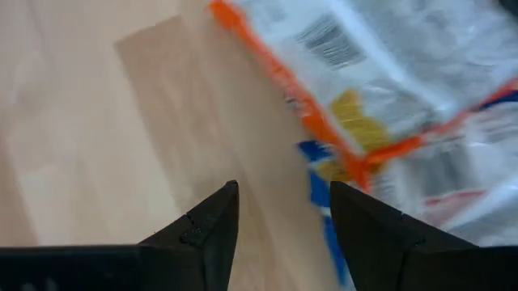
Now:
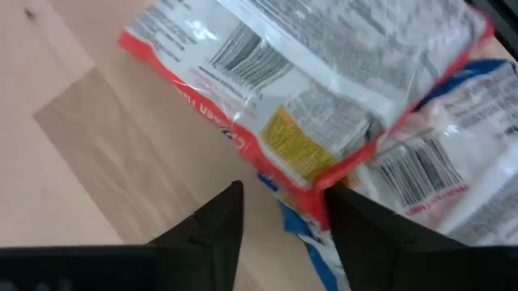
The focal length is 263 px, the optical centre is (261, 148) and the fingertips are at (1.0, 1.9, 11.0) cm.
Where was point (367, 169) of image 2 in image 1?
[401, 158]
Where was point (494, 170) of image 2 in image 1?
[507, 184]
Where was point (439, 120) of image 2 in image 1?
[469, 131]
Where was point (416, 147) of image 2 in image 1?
[443, 150]
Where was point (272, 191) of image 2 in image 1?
[309, 161]
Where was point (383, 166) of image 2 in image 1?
[416, 159]
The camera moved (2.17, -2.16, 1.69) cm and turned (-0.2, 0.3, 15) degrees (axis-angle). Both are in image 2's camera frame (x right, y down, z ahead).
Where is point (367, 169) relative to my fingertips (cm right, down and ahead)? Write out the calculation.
Match in image 1: (401, 158)
Lens distortion: small
Corrected for the turn = (401, 158) rotated by (0.2, -0.3, -15) degrees = (397, 121)
Shift in y = 121 - 169 = -48 px
Pixels from centre = 121 - 148 = -27 px
Depth = (focal length * move down - pixels from centre * move ahead) / shift = (263 * (-2.16) - (-27) * 1.69) / (-48) = (-568.08 - (-45.63)) / (-48) = -522.45 / (-48) = 10.9 cm
Right of the camera = (x - centre x) * depth / focal length = (367 - 261) * 10.9 / 263 = 4.4 cm
Down from the camera = (y - centre y) * depth / focal length = (169 - 148) * 10.9 / 263 = 0.9 cm
From the fingertips = (right, down, depth) - fingertips = (4.4, 0.9, 10.9) - (1.0, 1.9, 11.0) = (3.4, -1.0, -0.1) cm
Is that point where the fingertips would close? maybe
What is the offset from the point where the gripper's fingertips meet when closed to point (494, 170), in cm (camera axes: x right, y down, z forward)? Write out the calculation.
Match in image 1: (507, 184)
Lens distortion: small
Corrected for the turn = (507, 184) rotated by (0.2, -0.3, -15) degrees = (505, 119)
Shift in y = 119 - 170 = -51 px
Pixels from centre = 119 - 148 = -29 px
Depth = (focal length * move down - pixels from centre * move ahead) / shift = (263 * (-2.16) - (-29) * 1.69) / (-51) = (-568.08 - (-49.01)) / (-51) = -519.07 / (-51) = 10.2 cm
Right of the camera ≈ 9.2 cm
Down from the camera ≈ 0.9 cm
From the fingertips = (right, down, depth) - fingertips = (9.2, 0.9, 10.2) - (1.0, 1.9, 11.0) = (8.2, -1.0, -0.8) cm
Is that point where the fingertips would close? no
